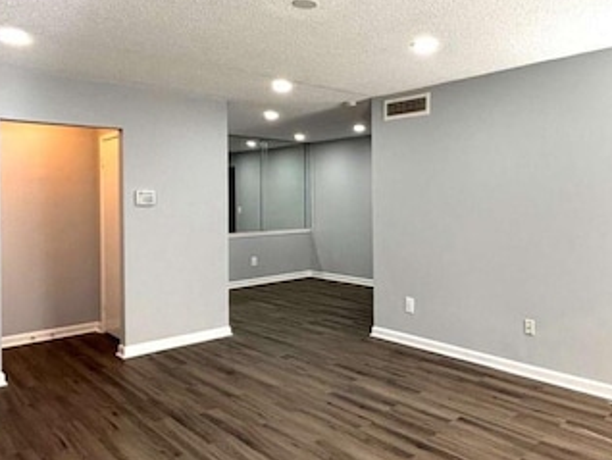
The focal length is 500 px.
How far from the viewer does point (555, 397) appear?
11.5 feet

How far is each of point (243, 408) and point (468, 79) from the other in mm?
3294

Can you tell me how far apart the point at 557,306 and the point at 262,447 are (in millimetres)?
2408

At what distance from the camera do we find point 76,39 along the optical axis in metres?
3.45

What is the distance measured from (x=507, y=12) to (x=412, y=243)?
2.60m

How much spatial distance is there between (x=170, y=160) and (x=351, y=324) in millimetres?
2763

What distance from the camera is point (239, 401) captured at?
12.5 ft

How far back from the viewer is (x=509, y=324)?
13.3 ft

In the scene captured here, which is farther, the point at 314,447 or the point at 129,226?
the point at 129,226

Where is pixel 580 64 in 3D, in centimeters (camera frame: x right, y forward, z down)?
(210, 345, -126)

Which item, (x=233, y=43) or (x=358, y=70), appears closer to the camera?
(x=233, y=43)

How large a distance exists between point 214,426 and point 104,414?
835 millimetres

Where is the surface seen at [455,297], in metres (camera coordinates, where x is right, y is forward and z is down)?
(1.42, 4.49, 0.61)

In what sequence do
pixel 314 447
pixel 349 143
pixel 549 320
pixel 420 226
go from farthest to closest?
pixel 349 143, pixel 420 226, pixel 549 320, pixel 314 447

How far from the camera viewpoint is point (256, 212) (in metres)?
9.62

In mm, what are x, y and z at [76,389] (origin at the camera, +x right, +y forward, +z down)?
(-1752, 4275, 1237)

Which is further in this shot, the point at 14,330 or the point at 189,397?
the point at 14,330

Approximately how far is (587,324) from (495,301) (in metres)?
0.79

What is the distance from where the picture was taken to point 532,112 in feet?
12.4

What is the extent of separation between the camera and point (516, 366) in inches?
158

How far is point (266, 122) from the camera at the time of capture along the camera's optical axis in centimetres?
714

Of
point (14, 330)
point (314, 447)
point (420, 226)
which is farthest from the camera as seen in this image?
point (14, 330)

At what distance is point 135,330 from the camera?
5030 millimetres
